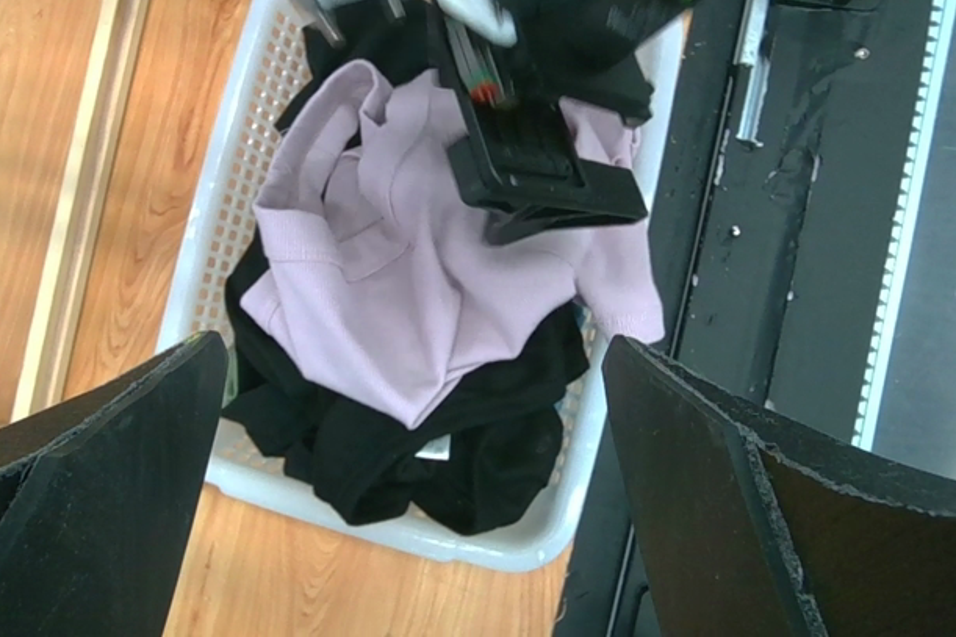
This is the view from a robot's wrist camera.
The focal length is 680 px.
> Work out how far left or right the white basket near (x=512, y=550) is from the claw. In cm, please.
Right: 5.1 cm.
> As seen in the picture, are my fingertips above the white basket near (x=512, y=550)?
Yes.
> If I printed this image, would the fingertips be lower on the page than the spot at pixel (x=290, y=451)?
No.
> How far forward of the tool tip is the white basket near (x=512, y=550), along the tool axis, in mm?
34 mm.
